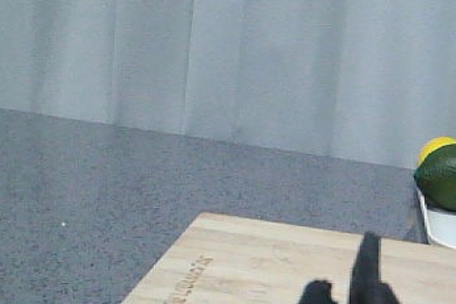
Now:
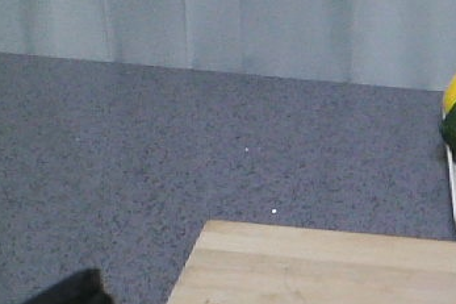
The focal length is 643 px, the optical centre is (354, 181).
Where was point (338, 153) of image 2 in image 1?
[319, 195]
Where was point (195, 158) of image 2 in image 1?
[187, 187]
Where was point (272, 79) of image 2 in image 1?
[259, 149]
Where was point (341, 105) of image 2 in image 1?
[321, 169]
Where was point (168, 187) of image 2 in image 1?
[162, 200]
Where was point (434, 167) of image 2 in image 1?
[408, 211]
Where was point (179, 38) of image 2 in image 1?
[177, 107]
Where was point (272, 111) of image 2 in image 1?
[259, 166]
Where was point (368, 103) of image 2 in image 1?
[347, 170]
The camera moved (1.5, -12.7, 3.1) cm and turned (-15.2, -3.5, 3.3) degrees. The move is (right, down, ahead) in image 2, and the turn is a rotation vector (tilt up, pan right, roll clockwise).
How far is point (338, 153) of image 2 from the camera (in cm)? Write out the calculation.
Match in image 1: (319, 195)
Lens distortion: small
Corrected for the turn = (319, 195) rotated by (15.2, 3.5, -3.3) degrees = (354, 22)
Parallax in y = 22 − 153 = -131 px
Pixels from centre = 22 − 181 = -159 px
Depth = (focal length × move down − pixels from centre × move ahead) / parallax = (643 × (-12.7) − (-159) × 3.1) / (-131) = (-8166.1 − (-492.9)) / (-131) = -7673.2 / (-131) = 58.6 cm
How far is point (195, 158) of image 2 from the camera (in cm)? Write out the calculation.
Match in image 1: (187, 187)
Lens distortion: small
Corrected for the turn = (187, 187) rotated by (15.2, 3.5, -3.3) degrees = (220, 23)
Parallax in y = 23 − 158 = -135 px
Pixels from centre = 23 − 181 = -158 px
Depth = (focal length × move down − pixels from centre × move ahead) / parallax = (643 × (-12.7) − (-158) × 3.1) / (-135) = (-8166.1 − (-489.8)) / (-135) = -7676.3 / (-135) = 56.9 cm
